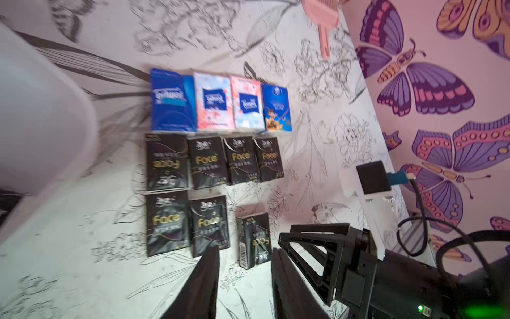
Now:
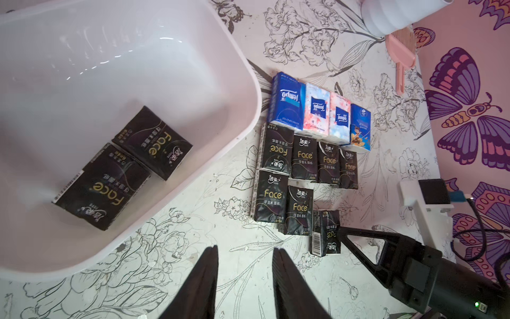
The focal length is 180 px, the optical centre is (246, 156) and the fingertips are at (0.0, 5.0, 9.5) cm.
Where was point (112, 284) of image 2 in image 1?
out of view
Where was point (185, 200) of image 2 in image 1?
[44, 261]
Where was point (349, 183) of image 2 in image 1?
[273, 173]
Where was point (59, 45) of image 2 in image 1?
out of view
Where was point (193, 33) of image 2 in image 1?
out of view
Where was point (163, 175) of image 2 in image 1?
out of view
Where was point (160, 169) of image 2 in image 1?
out of view
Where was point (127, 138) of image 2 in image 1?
out of view
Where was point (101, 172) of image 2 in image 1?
out of view
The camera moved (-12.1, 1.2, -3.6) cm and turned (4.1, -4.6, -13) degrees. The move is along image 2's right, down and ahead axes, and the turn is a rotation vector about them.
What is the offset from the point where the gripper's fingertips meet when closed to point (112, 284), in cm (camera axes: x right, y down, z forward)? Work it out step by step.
In image 1: out of view, so can't triangulate
Estimated depth ≈ 18.0 cm
Right of the camera ≈ -13.5 cm
Down from the camera ≈ 12.0 cm
Offset = (right, down, depth) - fingertips = (-13.5, 12.0, 18.0) - (0.0, 5.0, 9.5) = (-13.5, 7.0, 8.5) cm
Between the fingers? no
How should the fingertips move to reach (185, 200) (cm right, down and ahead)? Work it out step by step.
In image 1: (44, 261)
Lens distortion: small
Corrected for the turn = (44, 261) rotated by (-4.1, 4.6, 13) degrees = (50, 224)
Disparity in x = 50 - 185 = -135 px
Pixels from centre = 50 - 246 = -196 px
Depth = (focal length * move right - pixels from centre * move ahead) / disparity = (180 * (-12.1) - (-196) * (-3.6)) / (-135) = (-2178 - 705.6) / (-135) = -2883.6 / (-135) = 21.4 cm
Right of the camera ≈ -7.3 cm
Down from the camera ≈ 4.9 cm
Offset = (right, down, depth) - fingertips = (-7.3, 4.9, 21.4) - (0.0, 5.0, 9.5) = (-7.3, -0.1, 11.9) cm
Between the fingers? no
